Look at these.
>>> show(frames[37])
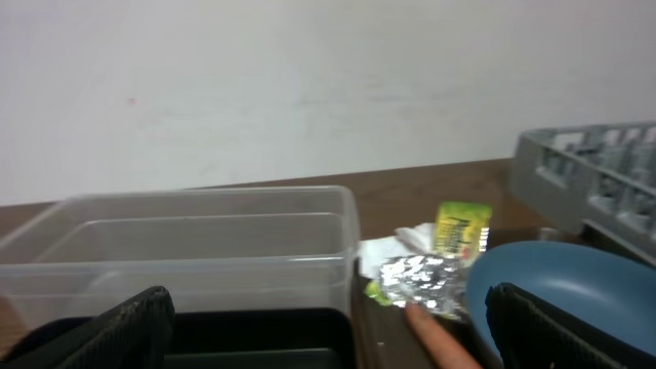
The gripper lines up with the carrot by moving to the right.
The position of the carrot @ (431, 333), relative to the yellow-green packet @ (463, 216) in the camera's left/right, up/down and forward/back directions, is 57 millimeters left, 94 millimeters down and 76 millimeters back.
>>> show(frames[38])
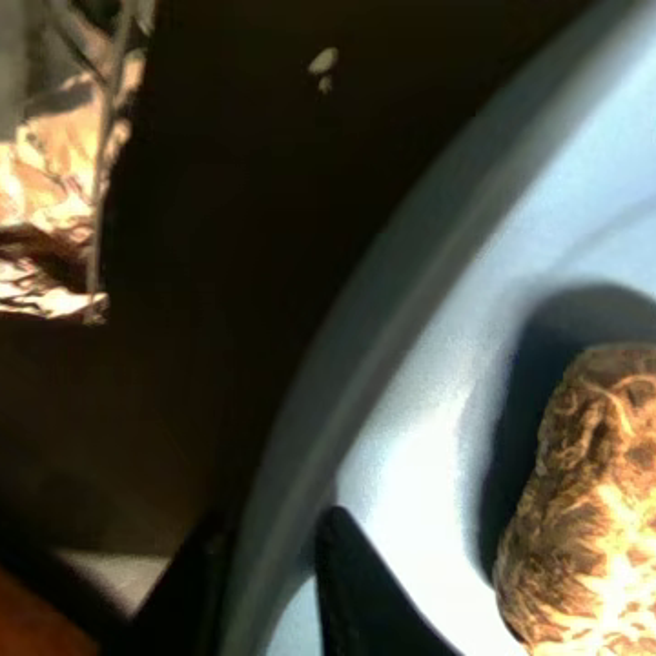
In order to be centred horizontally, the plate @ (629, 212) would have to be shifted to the left.
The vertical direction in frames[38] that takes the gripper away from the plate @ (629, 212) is down.
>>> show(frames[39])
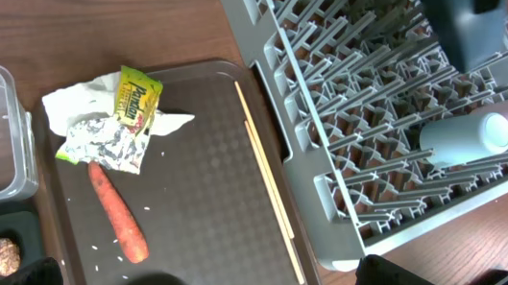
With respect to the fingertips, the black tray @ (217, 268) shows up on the right side of the frame.
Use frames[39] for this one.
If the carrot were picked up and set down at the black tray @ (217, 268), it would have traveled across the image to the right.
